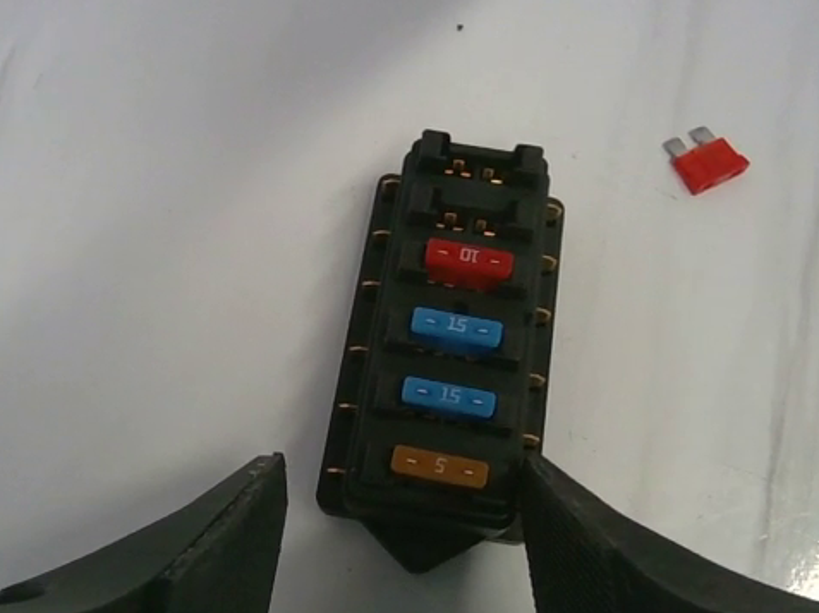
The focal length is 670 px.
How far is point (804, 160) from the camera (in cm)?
20.0
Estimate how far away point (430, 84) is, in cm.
20.5
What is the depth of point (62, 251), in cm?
18.3
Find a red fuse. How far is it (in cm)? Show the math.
Pixel: (713, 162)
Edges: (677, 170), (728, 145)
Size in pixels = sqrt((728 - 677)**2 + (170 - 145)**2) = 57 px
True size ~ 1.7 cm
Distance = focal length * true size / size in pixels = 670 * 1.7 / 57 = 20.0 cm
